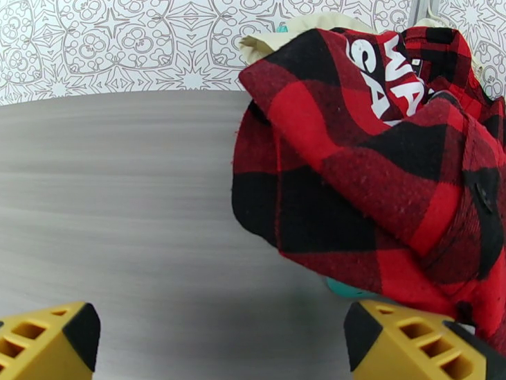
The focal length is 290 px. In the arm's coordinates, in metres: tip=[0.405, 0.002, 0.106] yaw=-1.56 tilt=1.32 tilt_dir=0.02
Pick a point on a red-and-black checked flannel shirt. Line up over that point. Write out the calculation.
Red-and-black checked flannel shirt: at (368, 166)
Spot straight below the gripper: (232, 370)
Offset right in the image ≈ 0.045 m
Offset up in the image ≈ 0.036 m
Image right, in the arm's axes = (cos(yaw), sin(yaw)) = (cos(-1.56), sin(-1.56)) = (0.011, -1.000)
Image up, in the arm's axes = (-sin(yaw), cos(yaw)) = (1.000, 0.011)
Move = offset right × image right + offset up × image up = 0.045 × (0.011, -1.000) + 0.036 × (1.000, 0.011) = (0.036, -0.045) m
New position = tip + move = (0.405, 0.002) + (0.036, -0.045) = (0.441, -0.043) m
Distance to move = √(0.036² + (-0.045)²) = 0.058 m
Lined up before the move (within 0.02 m)? 0.058 ≥ 0.02, so no
